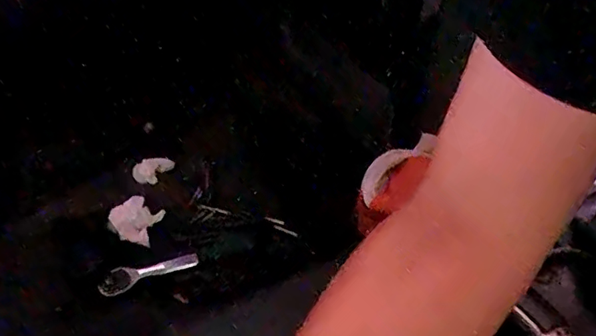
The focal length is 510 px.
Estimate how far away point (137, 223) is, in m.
0.681
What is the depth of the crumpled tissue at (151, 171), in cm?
78.5
